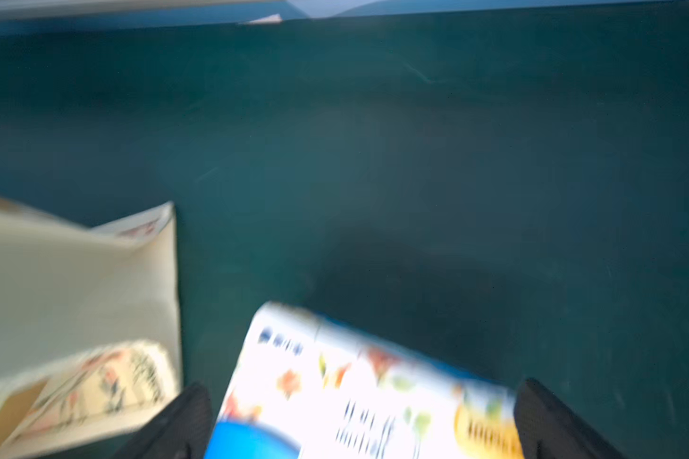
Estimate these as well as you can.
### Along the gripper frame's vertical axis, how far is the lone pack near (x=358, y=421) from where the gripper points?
It's 46 mm down in the gripper's frame.

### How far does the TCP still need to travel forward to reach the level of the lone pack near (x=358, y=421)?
Something like 26 mm.

